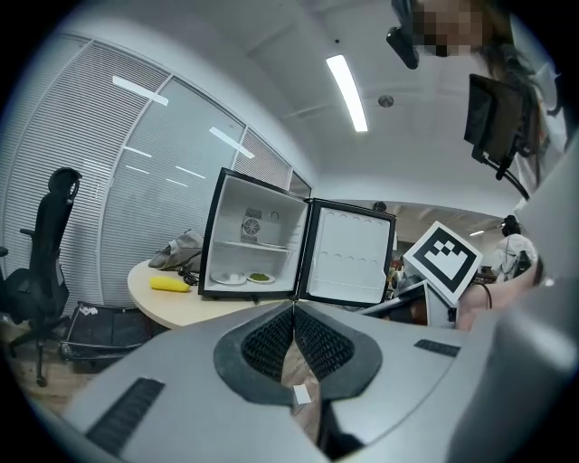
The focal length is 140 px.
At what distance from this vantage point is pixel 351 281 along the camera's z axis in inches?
21.88

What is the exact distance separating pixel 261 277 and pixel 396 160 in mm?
3472

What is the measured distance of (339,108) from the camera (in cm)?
197.2

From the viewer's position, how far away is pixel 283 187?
2349 mm

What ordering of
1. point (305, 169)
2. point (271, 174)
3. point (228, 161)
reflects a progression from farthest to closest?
point (305, 169)
point (271, 174)
point (228, 161)

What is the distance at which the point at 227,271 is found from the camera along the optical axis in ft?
2.088

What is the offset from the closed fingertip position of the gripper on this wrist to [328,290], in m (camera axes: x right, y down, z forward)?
(0.158, 0.201, 0.447)

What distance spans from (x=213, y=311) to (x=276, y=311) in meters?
0.432

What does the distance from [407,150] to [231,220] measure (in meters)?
3.711

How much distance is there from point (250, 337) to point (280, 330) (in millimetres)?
32

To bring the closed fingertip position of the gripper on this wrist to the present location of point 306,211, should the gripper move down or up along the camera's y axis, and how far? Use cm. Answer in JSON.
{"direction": "up", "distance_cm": 15.3}

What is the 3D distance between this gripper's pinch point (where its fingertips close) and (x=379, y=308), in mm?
83

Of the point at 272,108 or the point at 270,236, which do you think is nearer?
the point at 270,236

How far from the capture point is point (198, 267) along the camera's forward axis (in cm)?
66.9

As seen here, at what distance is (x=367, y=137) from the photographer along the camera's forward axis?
2.567 m

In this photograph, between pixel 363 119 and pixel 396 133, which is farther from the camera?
pixel 396 133

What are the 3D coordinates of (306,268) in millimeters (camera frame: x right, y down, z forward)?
(67, 155, 580)

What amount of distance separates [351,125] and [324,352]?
11.428 ft

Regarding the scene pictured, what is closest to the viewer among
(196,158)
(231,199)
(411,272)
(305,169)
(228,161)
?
(411,272)

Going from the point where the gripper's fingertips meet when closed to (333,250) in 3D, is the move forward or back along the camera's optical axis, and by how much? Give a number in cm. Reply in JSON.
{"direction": "forward", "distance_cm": 47.2}

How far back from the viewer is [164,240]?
1026 millimetres

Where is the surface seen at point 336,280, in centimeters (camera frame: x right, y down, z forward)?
(19.9, 21.2, 56.4)

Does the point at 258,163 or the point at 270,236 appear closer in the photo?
the point at 270,236

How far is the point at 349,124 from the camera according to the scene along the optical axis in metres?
2.305

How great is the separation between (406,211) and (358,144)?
198.0 centimetres

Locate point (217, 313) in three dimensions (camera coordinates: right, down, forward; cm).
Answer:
(-23.9, 26.5, 37.7)

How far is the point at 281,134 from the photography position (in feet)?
6.844
